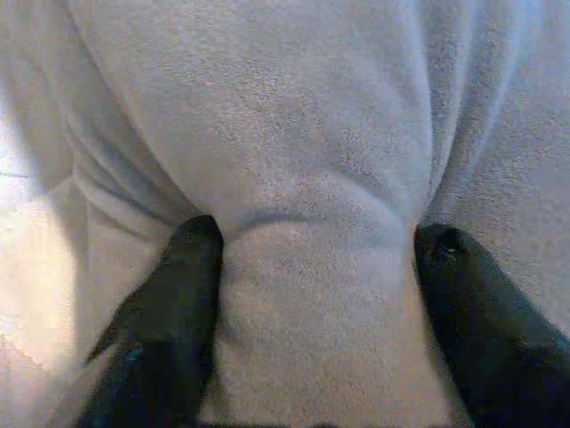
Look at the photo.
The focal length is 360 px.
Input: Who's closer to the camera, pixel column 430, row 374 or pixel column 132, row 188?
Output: pixel column 430, row 374
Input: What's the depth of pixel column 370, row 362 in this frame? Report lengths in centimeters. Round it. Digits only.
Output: 6
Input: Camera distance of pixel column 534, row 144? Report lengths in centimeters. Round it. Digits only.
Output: 9
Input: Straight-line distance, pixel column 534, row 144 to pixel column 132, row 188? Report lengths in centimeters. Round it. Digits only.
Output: 10
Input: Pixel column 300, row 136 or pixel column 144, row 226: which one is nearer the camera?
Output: pixel column 300, row 136
